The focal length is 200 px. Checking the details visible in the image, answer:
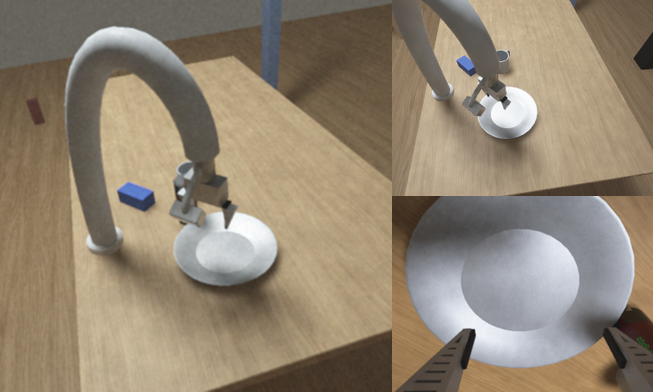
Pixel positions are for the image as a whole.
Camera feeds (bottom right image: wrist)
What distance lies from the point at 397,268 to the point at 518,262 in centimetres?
13.6

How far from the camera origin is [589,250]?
0.665ft

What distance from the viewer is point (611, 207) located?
189 mm

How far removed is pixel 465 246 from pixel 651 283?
0.718ft

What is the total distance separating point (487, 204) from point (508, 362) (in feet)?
0.670

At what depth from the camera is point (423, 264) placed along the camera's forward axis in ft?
0.650

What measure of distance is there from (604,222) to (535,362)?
19.8cm

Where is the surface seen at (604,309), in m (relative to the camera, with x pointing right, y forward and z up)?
(0.097, 0.235, -0.019)

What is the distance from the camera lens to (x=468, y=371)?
1.050 ft

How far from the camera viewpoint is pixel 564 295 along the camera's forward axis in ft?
0.783

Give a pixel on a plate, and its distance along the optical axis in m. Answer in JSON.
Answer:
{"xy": [520, 269], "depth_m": 0.219}

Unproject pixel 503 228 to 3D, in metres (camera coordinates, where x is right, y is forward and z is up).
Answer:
(-0.018, 0.193, 0.065)

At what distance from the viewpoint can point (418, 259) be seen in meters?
0.193

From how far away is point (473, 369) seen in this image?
1.040 feet

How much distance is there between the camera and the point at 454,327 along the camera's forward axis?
24.9cm
